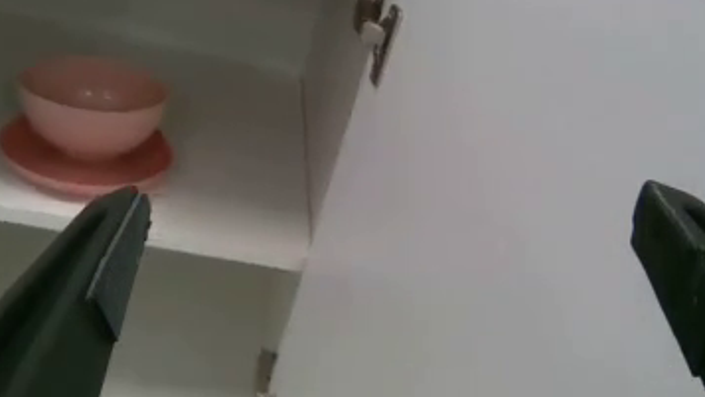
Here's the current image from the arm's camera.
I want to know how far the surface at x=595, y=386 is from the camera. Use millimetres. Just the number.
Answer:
250
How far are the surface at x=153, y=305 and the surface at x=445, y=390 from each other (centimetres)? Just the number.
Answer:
58.1
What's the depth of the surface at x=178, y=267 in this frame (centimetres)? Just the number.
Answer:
89.2
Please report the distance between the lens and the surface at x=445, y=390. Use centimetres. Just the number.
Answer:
35.0
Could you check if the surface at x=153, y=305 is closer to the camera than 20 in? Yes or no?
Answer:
No
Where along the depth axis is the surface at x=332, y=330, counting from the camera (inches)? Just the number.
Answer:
20.5
